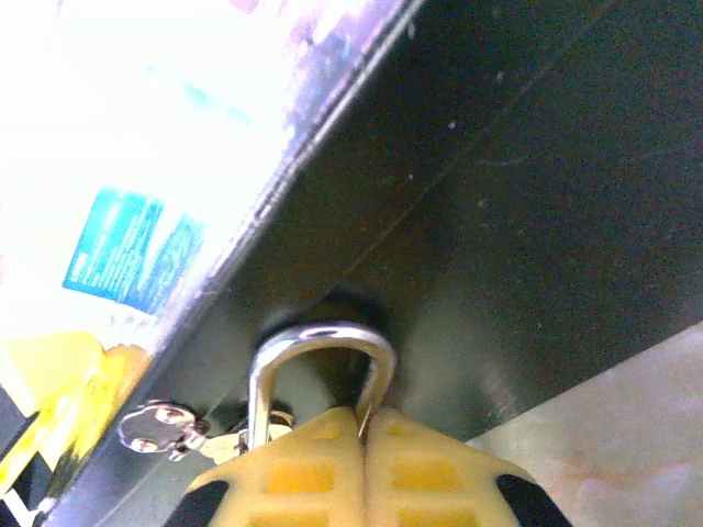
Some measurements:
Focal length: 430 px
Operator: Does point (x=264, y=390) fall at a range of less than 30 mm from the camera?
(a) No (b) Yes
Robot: (a)
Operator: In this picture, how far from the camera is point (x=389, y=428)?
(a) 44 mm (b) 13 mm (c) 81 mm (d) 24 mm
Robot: (c)
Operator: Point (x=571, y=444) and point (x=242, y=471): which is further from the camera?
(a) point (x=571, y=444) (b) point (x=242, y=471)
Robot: (a)
